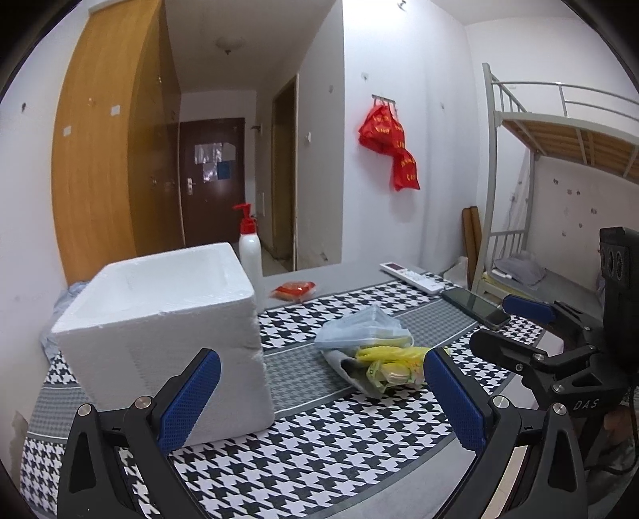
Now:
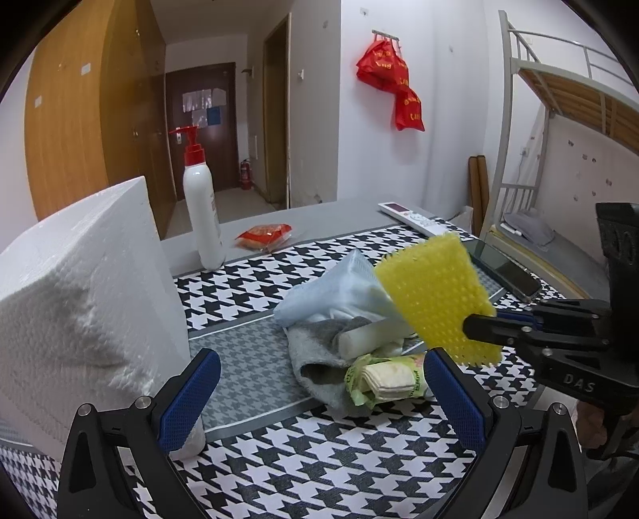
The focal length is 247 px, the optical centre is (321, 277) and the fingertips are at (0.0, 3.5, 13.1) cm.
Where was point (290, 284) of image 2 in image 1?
[319, 324]
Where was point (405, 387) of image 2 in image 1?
[404, 377]
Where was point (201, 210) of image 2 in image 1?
[254, 269]
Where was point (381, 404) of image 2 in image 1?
[389, 389]
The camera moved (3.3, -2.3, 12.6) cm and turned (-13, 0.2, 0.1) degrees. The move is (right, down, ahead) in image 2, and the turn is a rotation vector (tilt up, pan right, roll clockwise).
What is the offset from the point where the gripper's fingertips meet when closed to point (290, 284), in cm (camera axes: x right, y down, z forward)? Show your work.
In image 1: (319, 324)
Lens distortion: small
Without the rotation = (319, 324) rotated by (13, -0.2, -0.1) degrees = (318, 267)
Shift in x = 318 - 290 = 28 px
Pixels from centre = 318 - 321 = -3 px
Depth = (focal length × move right - pixels from centre × move ahead) / shift = (247 × 3.3 - (-3) × 12.6) / 28 = (815.1 - (-37.8)) / 28 = 852.9 / 28 = 30.5 cm
Right of the camera = (x - centre x) × depth / focal length = (290 - 321) × 30.5 / 247 = -3.8 cm
Down from the camera = (y - centre y) × depth / focal length = (284 - 277) × 30.5 / 247 = 0.9 cm
Offset = (right, down, depth) - fingertips = (-3.8, 0.9, 30.5) - (0.0, 3.5, 13.1) = (-3.8, -2.6, 17.4) cm
Between the fingers? no
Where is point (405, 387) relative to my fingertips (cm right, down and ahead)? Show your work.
In image 1: (404, 377)
Lens distortion: significant, but it mostly cancels in the depth
Without the rotation = (404, 377) rotated by (13, -0.2, -0.1) degrees = (398, 316)
Shift in y = 316 - 387 = -71 px
Pixels from centre = 316 - 277 = 39 px
Depth = (focal length × move down - pixels from centre × move ahead) / shift = (247 × (-2.3) - 39 × 12.6) / (-71) = (-568.1 - 491.4) / (-71) = -1059.5 / (-71) = 14.9 cm
Right of the camera ≈ 5.7 cm
Down from the camera ≈ 7.5 cm
Offset = (right, down, depth) - fingertips = (5.7, 7.5, 14.9) - (0.0, 3.5, 13.1) = (5.7, 4.0, 1.8) cm
Between the fingers? no
